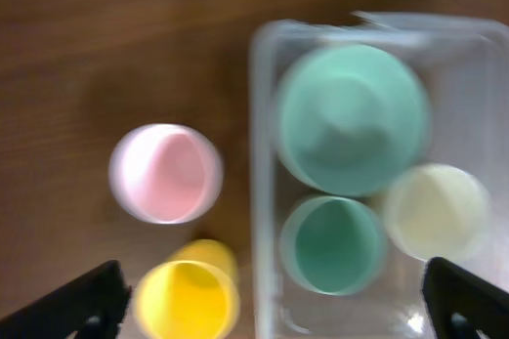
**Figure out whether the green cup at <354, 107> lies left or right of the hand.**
right

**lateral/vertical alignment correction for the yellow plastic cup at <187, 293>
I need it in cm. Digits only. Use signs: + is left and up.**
(9.3, -18.8)

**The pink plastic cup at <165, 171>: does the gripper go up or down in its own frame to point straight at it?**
down

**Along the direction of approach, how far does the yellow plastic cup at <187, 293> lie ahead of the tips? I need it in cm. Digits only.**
16.0

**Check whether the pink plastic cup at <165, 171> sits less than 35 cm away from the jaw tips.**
yes

